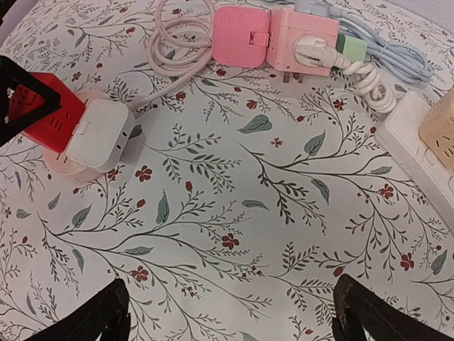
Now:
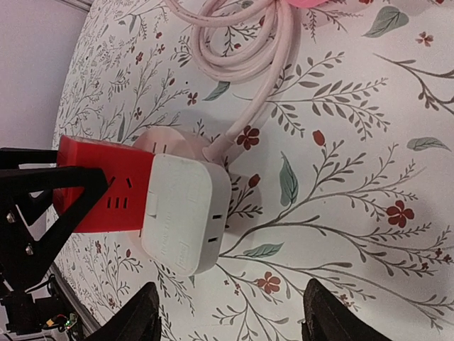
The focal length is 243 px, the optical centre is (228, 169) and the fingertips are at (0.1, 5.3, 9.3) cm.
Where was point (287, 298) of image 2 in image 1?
[152, 285]
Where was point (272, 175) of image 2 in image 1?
[153, 202]
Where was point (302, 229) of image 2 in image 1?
[167, 240]
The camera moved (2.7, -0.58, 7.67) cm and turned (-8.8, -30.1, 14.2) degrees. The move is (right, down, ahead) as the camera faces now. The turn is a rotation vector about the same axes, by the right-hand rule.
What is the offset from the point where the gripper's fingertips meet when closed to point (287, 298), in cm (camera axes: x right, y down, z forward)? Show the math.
Same point in image 1: (152, 285)
Lens distortion: large, but it mostly cancels out here
With the camera's turn undone = (152, 285) rotated by (8.8, 30.1, -14.2) degrees = (307, 241)
Shift in y = 241 - 298 = -57 px
Pixels from centre = 241 - 169 = 72 px
Depth = (focal length · move down - pixels from centre · move ahead) / shift = (243 · (-0.58) - 72 · 7.67) / (-57) = (-140.94 - 552.24) / (-57) = -693.18 / (-57) = 12.2 cm
Right of the camera ≈ 3.4 cm
Down from the camera ≈ 7.3 cm
Offset = (right, down, depth) - fingertips = (3.4, 7.3, 12.2) - (0.1, 5.3, 9.3) = (3.3, 2.0, 2.9) cm
Between the fingers? no
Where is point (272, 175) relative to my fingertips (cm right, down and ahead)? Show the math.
Same point in image 1: (153, 202)
Lens distortion: too large to triangulate
Estimated depth ≈ 14.8 cm
Right of the camera = (x - centre x) · depth / focal length = (272 - 228) · 14.8 / 243 = 2.7 cm
Down from the camera = (y - centre y) · depth / focal length = (175 - 169) · 14.8 / 243 = 0.4 cm
Offset = (right, down, depth) - fingertips = (2.7, 0.4, 14.8) - (0.1, 5.3, 9.3) = (2.6, -4.9, 5.5) cm
Between the fingers? no
